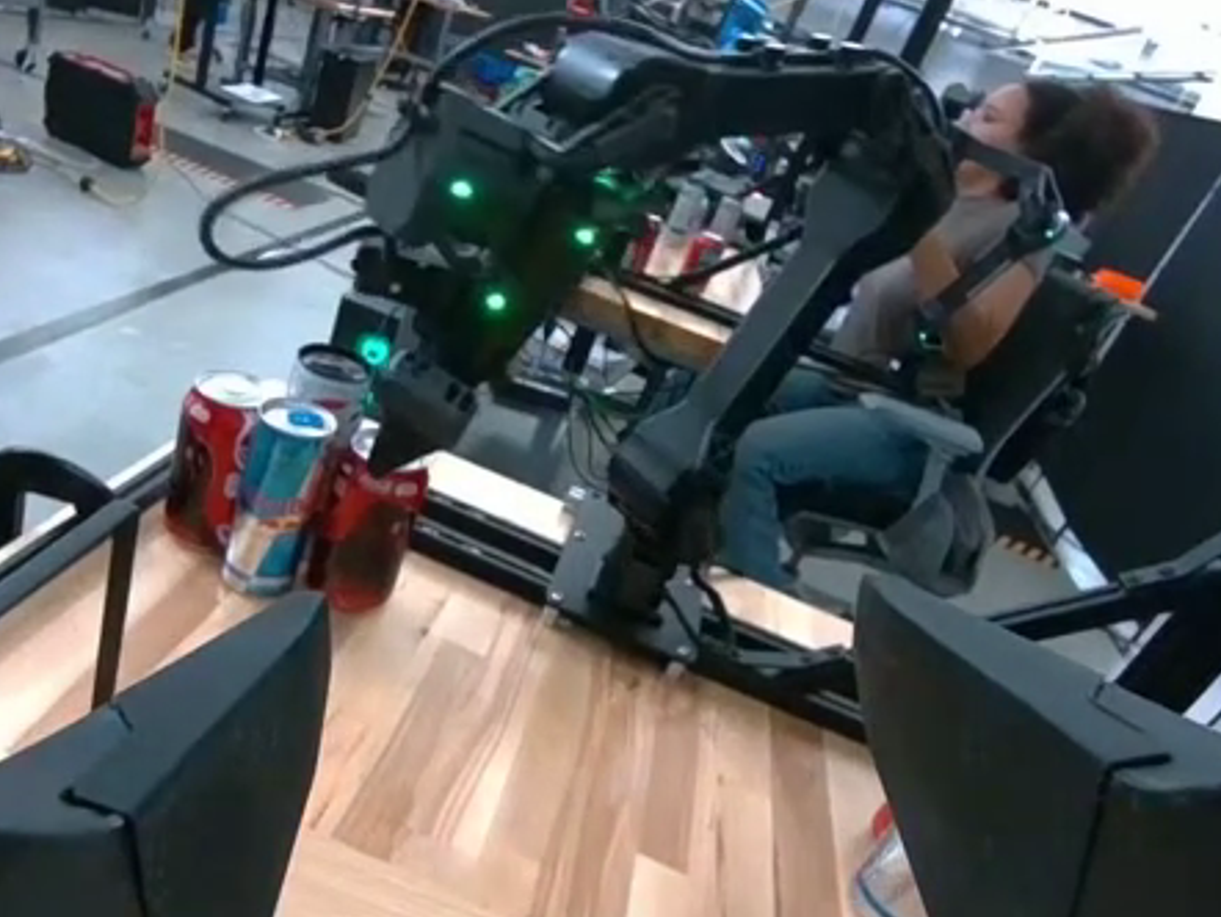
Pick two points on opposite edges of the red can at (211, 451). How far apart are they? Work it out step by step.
True span ≈ 13.4 cm
Edges: (183, 541), (237, 372)
Apparent span = √((237 - 183)² + (541 - 372)²) = 177 px
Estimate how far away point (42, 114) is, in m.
4.627
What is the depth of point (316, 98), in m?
5.492
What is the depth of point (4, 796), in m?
0.060
